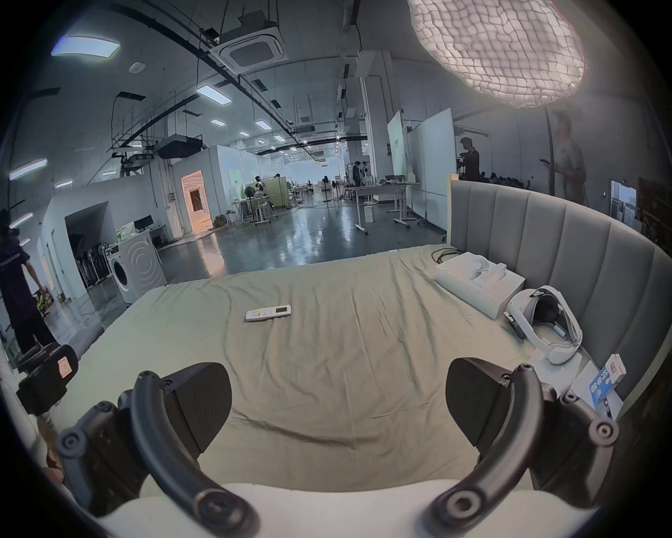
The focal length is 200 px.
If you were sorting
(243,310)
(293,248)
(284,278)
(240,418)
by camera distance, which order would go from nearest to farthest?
(240,418) → (243,310) → (284,278) → (293,248)

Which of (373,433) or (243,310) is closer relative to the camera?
(373,433)

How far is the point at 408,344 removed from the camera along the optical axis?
457 millimetres

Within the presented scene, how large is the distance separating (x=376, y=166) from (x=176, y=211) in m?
7.130

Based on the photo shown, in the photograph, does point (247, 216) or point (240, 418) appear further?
point (247, 216)

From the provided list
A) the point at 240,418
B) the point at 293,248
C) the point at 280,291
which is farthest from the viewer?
the point at 293,248

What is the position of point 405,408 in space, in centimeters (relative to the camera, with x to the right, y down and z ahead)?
(13.4, 26.7, 30.8)

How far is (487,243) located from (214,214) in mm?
7537

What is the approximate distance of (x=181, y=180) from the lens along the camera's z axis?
541.5cm

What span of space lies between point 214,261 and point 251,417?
345.2cm

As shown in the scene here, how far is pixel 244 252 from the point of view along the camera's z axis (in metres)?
3.287

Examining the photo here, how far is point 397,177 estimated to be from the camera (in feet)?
10.790

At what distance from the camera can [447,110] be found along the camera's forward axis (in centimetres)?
175.7

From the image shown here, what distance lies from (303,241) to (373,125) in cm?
435.7

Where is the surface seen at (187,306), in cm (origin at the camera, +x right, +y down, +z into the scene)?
(-67.8, 17.2, 74.1)

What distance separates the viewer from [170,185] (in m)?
5.278

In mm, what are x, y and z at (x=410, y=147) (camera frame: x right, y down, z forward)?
(1534, -2497, 3434)

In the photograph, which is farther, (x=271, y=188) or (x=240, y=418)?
(x=271, y=188)

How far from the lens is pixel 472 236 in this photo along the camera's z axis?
0.778 metres

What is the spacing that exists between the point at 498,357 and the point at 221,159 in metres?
7.814

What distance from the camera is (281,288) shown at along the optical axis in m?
0.805

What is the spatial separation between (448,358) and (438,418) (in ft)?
0.506

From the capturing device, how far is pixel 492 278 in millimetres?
517
